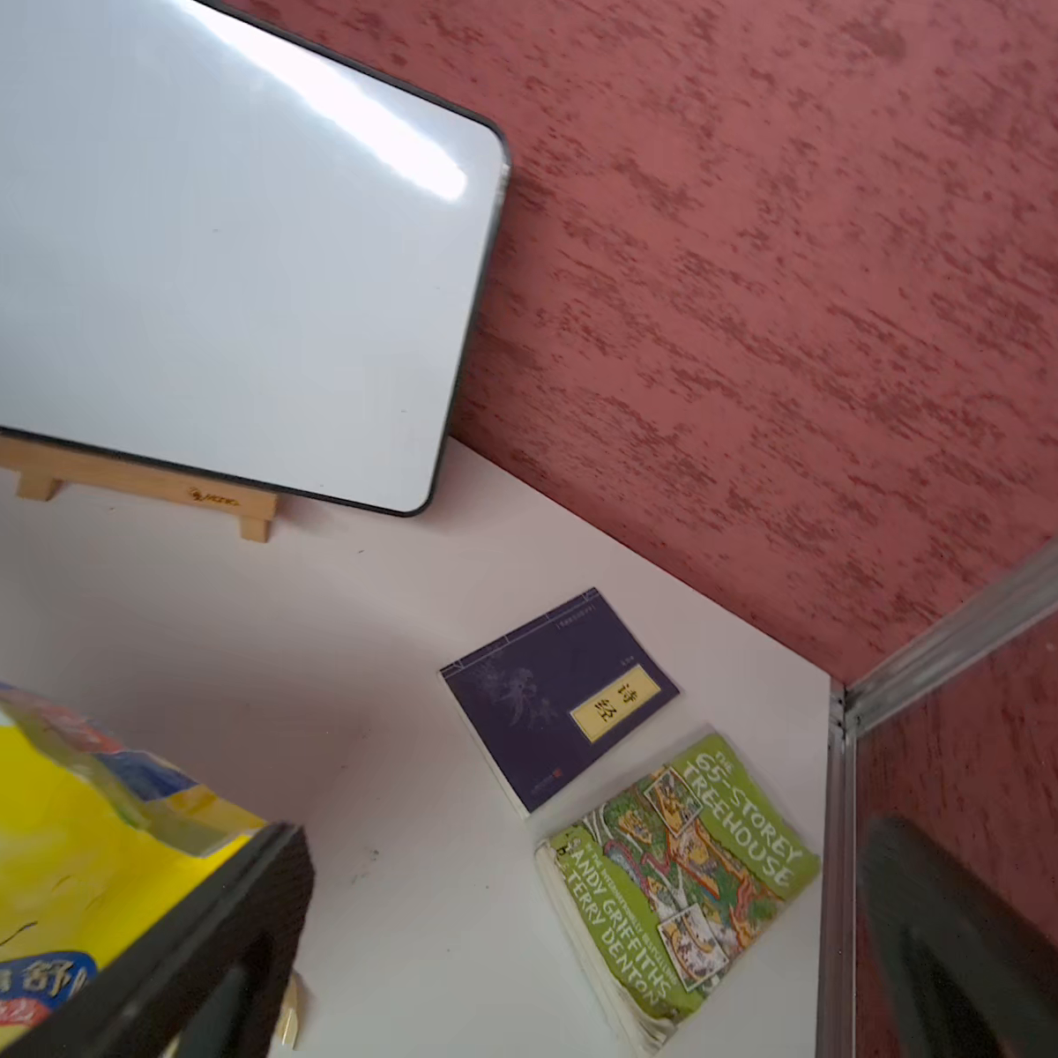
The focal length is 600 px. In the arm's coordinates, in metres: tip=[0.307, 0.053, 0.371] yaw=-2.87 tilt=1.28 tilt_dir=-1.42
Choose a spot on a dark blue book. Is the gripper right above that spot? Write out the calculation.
Dark blue book: pixel (562, 685)
Going straight down, the gripper lands: below the image
Gap right in the image ~ 0.113 m
Gap up in the image ~ 0.247 m
Image right, in the arm's axes = (cos(yaw), sin(yaw)) = (cos(-2.87), sin(-2.87)) = (-0.963, -0.268)
Image up, in the arm's axes = (-sin(yaw), cos(yaw)) = (0.268, -0.963)
Move = gap right * image right + gap up * image up = 0.113 * (-0.963, -0.268) + 0.247 * (0.268, -0.963) = (-0.043, -0.268) m
New position = tip + move = (0.307, 0.053) + (-0.043, -0.268) = (0.264, -0.215) m
Distance to move = sqrt((-0.043)**2 + (-0.268)**2) = 0.271 m
Lined up (within 0.02 m)? 0.271 >= 0.02, so no
